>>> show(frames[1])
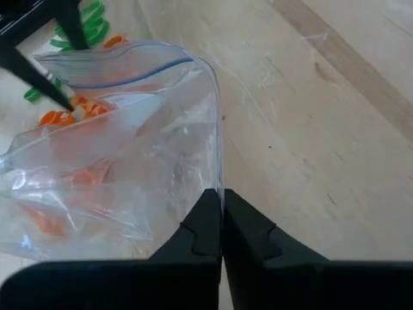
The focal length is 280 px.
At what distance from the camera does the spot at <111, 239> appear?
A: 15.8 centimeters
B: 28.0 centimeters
A
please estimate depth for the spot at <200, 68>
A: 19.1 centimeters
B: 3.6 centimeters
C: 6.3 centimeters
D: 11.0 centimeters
A
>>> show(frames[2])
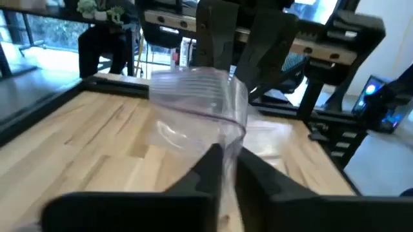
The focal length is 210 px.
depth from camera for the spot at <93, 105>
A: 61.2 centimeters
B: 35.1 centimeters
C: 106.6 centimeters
A
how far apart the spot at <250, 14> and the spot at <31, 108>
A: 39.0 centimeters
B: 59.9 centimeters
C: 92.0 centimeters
B
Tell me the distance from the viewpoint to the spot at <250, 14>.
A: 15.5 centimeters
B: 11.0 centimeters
A
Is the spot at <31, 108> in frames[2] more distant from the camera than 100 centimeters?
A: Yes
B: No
B
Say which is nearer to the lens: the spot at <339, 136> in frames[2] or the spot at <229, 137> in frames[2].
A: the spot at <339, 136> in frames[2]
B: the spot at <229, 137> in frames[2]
B
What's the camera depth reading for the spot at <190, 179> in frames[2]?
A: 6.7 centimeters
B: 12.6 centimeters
A
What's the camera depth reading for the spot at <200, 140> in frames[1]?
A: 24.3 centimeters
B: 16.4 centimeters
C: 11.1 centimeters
B
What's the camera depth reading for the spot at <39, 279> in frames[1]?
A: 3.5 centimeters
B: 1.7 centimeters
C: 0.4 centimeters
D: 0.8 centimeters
A
